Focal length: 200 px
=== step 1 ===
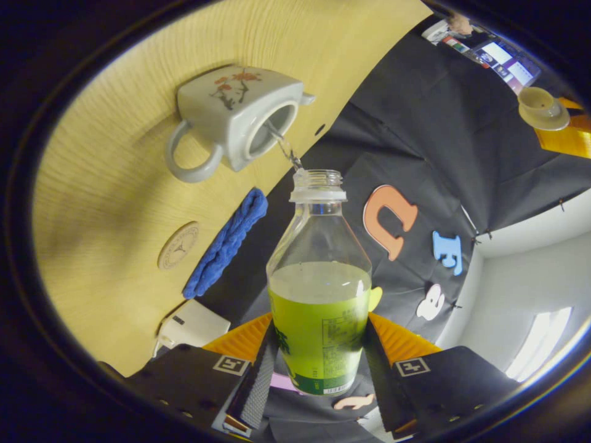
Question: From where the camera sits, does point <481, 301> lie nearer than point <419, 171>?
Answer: no

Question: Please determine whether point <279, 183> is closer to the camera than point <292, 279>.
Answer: no

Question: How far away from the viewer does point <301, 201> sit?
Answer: approximately 10.5 cm

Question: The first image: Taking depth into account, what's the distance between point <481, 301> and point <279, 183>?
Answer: approximately 259.7 cm

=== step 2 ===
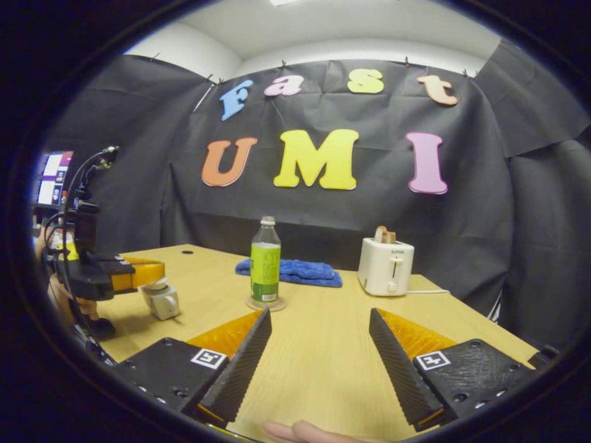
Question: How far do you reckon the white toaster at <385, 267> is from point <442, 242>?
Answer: approximately 36.4 cm

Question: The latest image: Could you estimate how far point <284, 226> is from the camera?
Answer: approximately 84.7 cm

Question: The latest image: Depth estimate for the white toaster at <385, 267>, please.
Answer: approximately 47.0 cm

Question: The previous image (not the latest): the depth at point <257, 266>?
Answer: approximately 66.9 cm

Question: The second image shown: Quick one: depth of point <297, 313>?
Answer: approximately 38.5 cm

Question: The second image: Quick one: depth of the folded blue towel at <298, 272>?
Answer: approximately 61.7 cm

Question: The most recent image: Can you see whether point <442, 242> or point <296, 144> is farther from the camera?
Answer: point <296, 144>

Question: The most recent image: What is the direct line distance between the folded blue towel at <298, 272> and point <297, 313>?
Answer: approximately 23.5 cm

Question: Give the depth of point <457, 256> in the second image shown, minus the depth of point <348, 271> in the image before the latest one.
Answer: 48.6 cm

